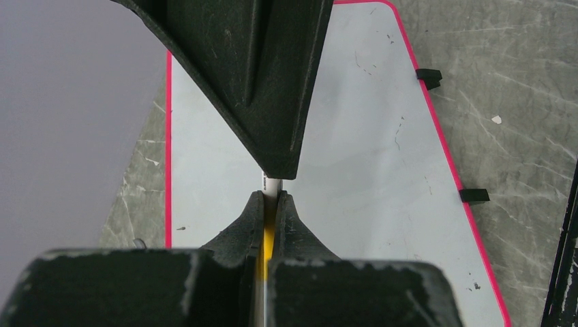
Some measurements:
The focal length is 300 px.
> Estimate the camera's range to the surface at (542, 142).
11.9 in
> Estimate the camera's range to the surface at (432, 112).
13.1 in
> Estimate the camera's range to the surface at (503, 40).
13.6 in
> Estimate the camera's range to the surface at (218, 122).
12.5 in
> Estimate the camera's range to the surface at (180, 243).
10.7 in
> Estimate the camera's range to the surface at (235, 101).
4.5 in
